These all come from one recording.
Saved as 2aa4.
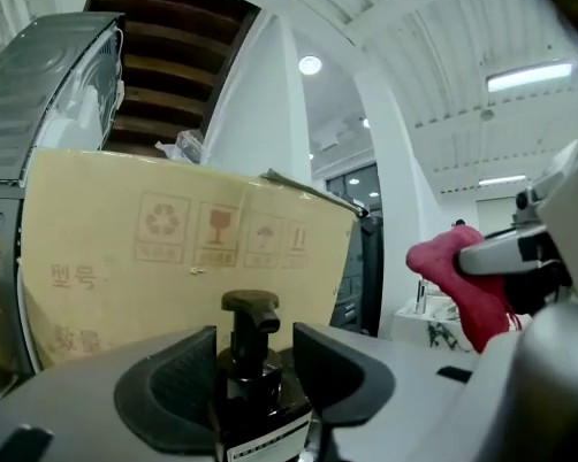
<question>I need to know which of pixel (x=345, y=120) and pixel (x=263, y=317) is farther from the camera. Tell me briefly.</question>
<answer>Farther: pixel (x=345, y=120)</answer>
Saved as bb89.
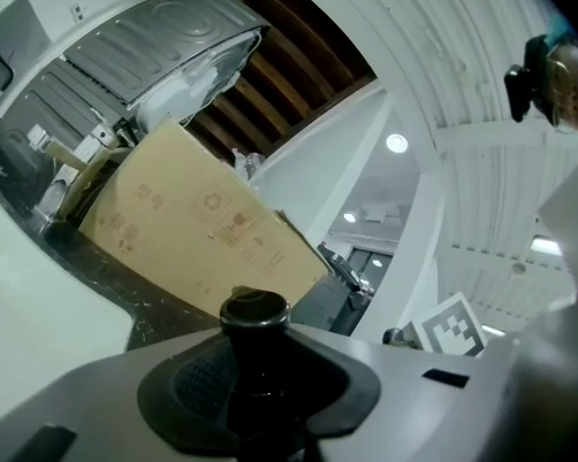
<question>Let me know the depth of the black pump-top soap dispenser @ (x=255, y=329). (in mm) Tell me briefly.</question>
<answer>79mm from the camera.</answer>
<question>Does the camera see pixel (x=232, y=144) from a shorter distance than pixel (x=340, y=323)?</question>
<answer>no</answer>
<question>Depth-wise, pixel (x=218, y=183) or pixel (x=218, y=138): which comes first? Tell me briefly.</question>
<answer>Pixel (x=218, y=183) is closer.</answer>
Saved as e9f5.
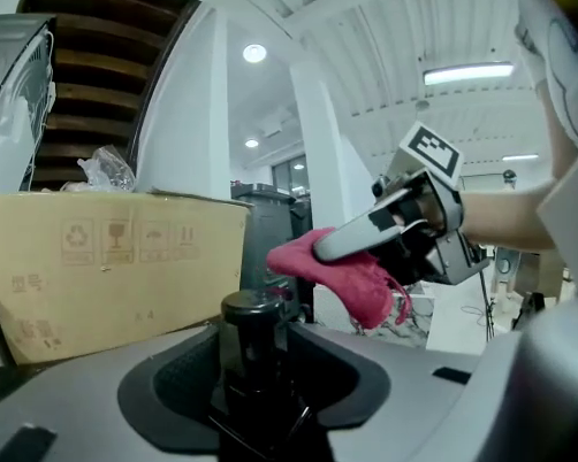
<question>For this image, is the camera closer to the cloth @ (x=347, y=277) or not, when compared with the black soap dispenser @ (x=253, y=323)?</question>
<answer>no</answer>
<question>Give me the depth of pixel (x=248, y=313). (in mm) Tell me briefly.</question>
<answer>Around 81mm.</answer>
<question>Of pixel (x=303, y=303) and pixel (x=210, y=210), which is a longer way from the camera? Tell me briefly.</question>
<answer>The farther one is pixel (x=303, y=303).</answer>
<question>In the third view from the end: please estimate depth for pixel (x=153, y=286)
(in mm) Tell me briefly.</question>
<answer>Roughly 138mm from the viewpoint.</answer>
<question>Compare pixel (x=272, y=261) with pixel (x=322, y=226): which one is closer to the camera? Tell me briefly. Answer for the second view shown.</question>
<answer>Pixel (x=272, y=261), I think.</answer>
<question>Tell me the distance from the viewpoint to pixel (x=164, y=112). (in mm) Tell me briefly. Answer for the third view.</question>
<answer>Depth: 986mm.</answer>
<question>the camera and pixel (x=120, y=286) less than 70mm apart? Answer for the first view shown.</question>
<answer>no</answer>
